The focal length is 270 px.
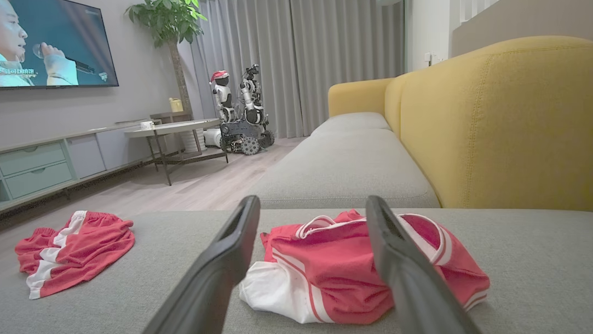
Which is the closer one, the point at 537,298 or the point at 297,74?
the point at 537,298

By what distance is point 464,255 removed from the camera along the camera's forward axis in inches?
9.76

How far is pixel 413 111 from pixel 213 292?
1.22 metres

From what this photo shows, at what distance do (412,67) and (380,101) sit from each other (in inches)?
22.57

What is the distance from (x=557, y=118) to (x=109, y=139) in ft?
9.07

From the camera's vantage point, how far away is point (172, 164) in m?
2.96

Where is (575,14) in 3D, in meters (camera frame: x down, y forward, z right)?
(-0.381, 0.623, 0.692)

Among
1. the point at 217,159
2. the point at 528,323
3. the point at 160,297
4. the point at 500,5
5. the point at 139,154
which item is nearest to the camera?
the point at 528,323

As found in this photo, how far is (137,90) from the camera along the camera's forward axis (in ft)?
10.03

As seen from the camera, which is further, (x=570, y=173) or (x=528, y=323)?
(x=570, y=173)

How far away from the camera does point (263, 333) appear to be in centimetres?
26.5

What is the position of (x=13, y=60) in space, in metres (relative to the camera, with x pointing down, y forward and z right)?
(-0.750, 1.924, -1.993)

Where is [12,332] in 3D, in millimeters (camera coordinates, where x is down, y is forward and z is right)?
(202, 316, -351)

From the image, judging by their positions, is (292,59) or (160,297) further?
(292,59)

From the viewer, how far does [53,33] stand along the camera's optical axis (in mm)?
2192

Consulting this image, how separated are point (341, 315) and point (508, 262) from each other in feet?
0.76

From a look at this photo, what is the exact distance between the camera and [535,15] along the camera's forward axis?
0.79 metres

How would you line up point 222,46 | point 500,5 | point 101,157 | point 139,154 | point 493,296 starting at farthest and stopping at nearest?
point 222,46, point 139,154, point 101,157, point 500,5, point 493,296

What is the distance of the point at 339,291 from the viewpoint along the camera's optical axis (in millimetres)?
249

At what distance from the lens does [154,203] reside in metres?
1.84

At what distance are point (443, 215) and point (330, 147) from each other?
0.72 meters

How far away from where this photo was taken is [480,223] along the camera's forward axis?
0.41 m

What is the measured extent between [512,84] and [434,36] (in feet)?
5.77
